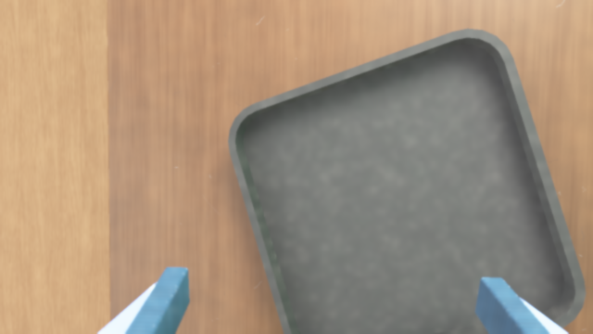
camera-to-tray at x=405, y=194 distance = 0.327 meters
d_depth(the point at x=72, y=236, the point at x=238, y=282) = 0.919 meters
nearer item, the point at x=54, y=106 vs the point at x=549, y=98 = the point at x=549, y=98
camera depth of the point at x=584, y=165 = 0.298 meters
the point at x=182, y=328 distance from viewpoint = 0.384 meters
